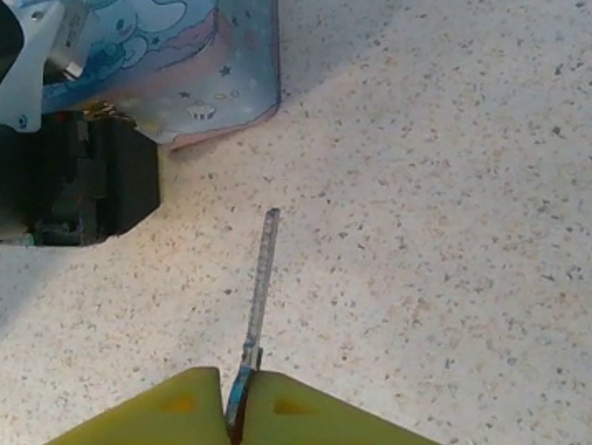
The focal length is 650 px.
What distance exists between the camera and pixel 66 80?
0.321 m

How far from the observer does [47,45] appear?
0.299m

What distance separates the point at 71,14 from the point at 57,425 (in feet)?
0.772

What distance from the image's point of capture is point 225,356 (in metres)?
0.342

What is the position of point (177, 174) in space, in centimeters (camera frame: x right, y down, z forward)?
(-7.4, -3.0, 40.0)

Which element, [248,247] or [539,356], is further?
[248,247]

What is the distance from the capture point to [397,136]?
13.33 inches

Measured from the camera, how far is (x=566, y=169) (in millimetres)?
296

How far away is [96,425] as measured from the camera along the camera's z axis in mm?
75

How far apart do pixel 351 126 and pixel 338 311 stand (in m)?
0.101

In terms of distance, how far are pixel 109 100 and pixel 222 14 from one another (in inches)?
3.10

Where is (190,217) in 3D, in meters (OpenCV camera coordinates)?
(-0.063, -0.003, 0.383)

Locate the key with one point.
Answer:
[262,268]

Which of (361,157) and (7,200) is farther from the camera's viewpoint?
(361,157)

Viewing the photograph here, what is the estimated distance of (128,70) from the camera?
336 mm

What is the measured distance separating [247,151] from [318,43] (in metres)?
0.077

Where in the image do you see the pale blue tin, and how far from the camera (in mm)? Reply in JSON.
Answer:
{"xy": [171, 12], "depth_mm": 333}

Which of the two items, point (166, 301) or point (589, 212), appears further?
point (166, 301)

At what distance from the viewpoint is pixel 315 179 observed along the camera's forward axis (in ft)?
1.159
